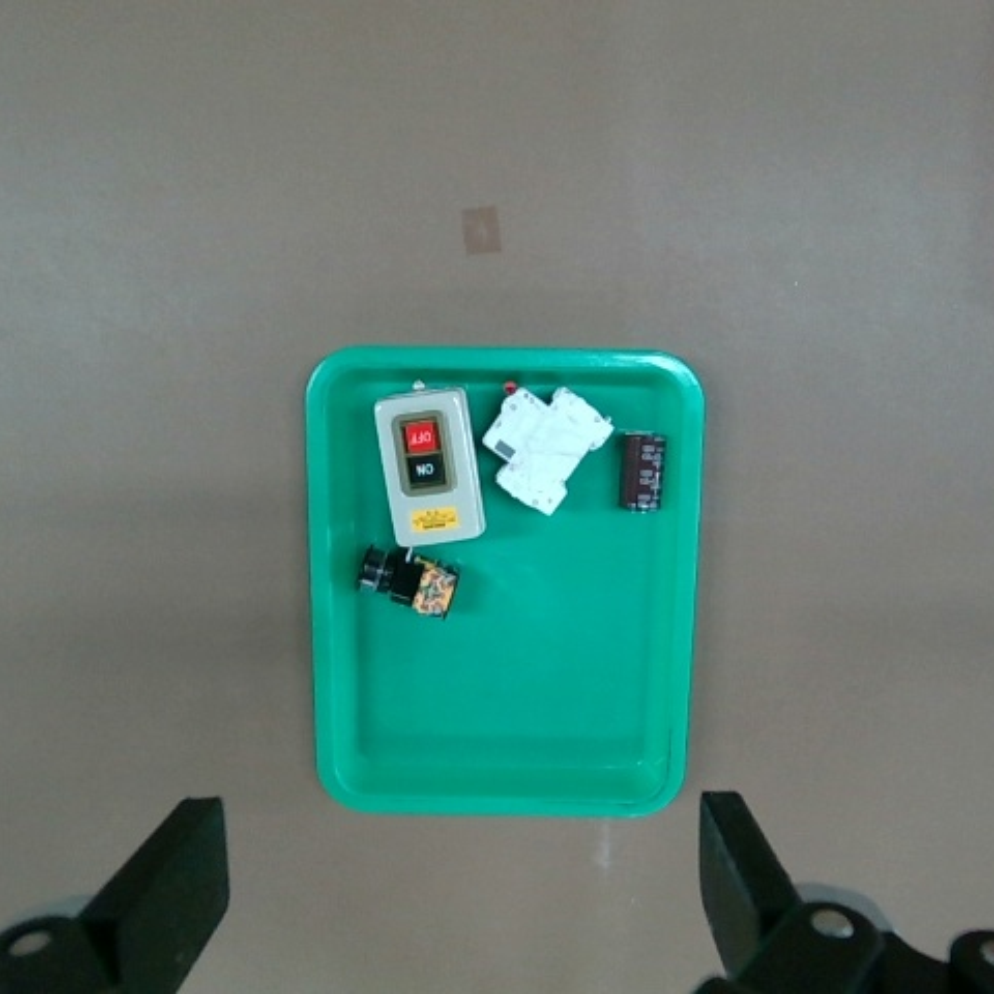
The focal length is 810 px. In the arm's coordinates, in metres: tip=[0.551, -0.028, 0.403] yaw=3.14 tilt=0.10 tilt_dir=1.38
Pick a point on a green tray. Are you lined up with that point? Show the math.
Green tray: pixel (541, 703)
Spot straight below the gripper: (512, 494)
Offset right in the picture ~ 0.016 m
Offset up in the picture ~ -0.162 m
Picture right, in the arm's axes = (cos(yaw), sin(yaw)) = (cos(3.14), sin(3.14)) = (-1.000, 0.002)
Picture up, in the arm's axes = (-sin(yaw), cos(yaw)) = (-0.002, -1.000)
Move = offset right * picture right + offset up * picture up = 0.016 * (-1.000, 0.002) + (-0.162) * (-0.002, -1.000) = (-0.016, 0.162) m
New position = tip + move = (0.551, -0.028) + (-0.016, 0.162) = (0.535, 0.134) m
Distance to move = sqrt((-0.016)**2 + 0.162**2) = 0.163 m
Lined up (within 0.02 m)? 0.163 >= 0.02, so no
